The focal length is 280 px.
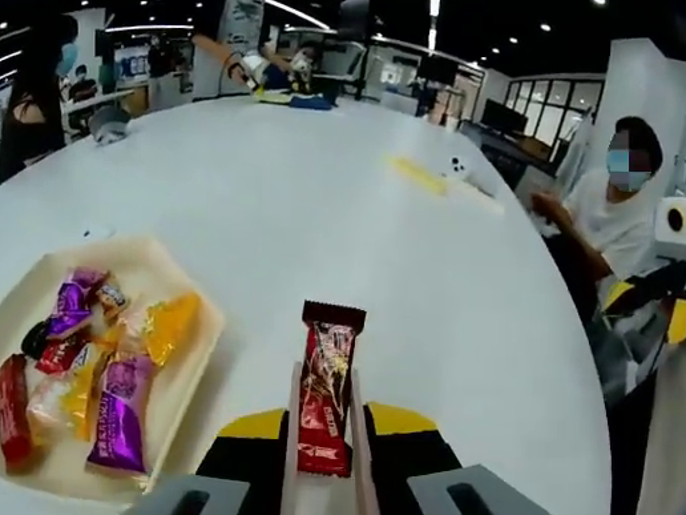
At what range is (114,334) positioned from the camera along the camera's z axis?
0.440 feet

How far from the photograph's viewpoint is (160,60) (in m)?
2.792

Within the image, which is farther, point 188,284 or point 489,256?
point 489,256

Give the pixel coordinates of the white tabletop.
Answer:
[286, 214]

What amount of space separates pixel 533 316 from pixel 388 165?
38.1 centimetres

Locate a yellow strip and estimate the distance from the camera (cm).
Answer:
(419, 173), 52.9 cm

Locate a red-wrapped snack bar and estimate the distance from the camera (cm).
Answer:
[323,389], 12.2 cm

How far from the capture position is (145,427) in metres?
0.103

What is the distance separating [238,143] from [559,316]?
601 mm

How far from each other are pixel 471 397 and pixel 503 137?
138.31 inches

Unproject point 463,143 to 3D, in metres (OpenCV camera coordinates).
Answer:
(0.548, -0.520, 1.120)

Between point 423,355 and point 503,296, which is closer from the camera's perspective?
point 423,355

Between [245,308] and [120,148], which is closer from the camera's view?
[245,308]

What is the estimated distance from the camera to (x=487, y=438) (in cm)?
14.6

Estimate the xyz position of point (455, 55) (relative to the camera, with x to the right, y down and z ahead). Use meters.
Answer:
(2.531, -4.424, 4.625)

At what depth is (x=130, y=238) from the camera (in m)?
0.184

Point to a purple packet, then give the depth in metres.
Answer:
(124, 414), 0.093 metres

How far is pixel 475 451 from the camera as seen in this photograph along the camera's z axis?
13.8 cm

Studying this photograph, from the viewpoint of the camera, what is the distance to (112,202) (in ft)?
0.887

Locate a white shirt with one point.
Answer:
[613, 224]

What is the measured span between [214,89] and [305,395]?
1.368 metres

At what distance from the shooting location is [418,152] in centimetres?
69.4
